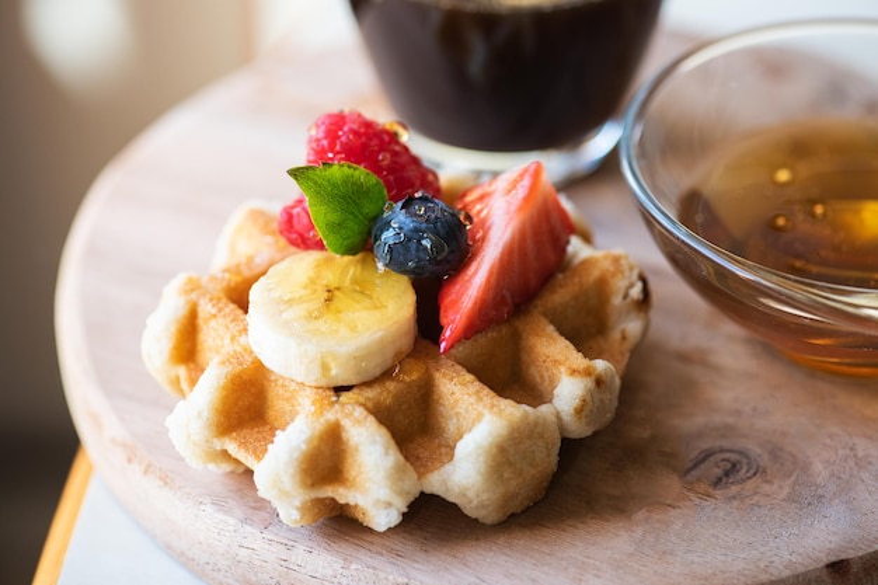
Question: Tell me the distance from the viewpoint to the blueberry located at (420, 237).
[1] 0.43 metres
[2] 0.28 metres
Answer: 2

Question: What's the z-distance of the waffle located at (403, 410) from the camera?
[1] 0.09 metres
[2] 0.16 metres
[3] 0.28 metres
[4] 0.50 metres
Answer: 3

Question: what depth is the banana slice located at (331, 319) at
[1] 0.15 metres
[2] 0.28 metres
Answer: 2

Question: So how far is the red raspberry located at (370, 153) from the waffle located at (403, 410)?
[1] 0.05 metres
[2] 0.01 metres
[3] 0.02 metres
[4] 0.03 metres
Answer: 1

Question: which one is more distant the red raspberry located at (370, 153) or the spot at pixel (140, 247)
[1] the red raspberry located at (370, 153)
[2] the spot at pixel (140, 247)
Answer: 2

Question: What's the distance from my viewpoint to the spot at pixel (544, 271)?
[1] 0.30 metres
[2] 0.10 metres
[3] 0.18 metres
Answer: 1

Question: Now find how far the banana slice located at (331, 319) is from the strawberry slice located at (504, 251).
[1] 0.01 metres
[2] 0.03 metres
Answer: 2

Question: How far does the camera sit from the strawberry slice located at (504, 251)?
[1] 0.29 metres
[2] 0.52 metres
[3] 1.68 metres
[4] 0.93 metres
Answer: 1

